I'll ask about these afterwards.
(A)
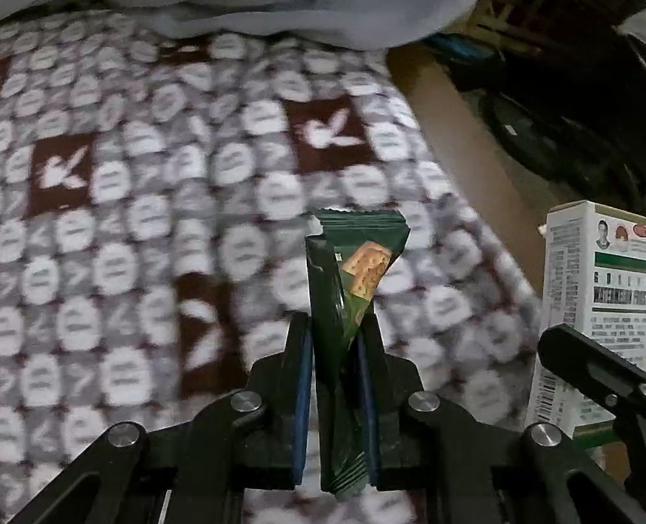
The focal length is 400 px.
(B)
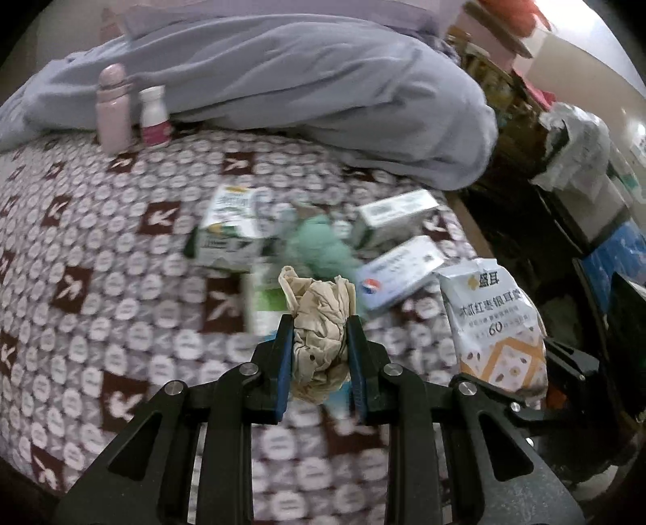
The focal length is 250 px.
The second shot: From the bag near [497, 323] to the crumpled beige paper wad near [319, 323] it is 13.5 centimeters.
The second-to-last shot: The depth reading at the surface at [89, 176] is 20.2 centimeters.
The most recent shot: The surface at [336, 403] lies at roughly 17.8 centimeters from the camera.
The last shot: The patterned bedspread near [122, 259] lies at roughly 21.1 centimeters from the camera.
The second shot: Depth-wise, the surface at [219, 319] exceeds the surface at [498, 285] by 5.5 centimeters.
